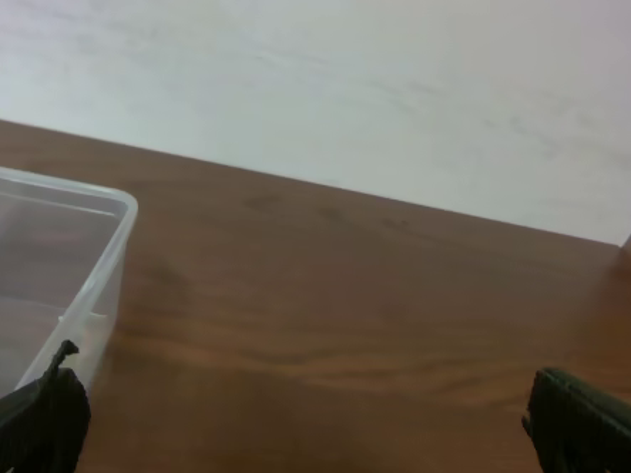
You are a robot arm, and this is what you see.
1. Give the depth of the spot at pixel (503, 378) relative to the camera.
0.382 m
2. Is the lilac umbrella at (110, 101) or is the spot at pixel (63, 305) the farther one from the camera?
not found
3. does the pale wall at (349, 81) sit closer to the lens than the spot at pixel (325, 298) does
no
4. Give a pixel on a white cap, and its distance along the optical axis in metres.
not found
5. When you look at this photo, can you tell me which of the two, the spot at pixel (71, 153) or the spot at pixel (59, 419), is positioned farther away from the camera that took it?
the spot at pixel (71, 153)
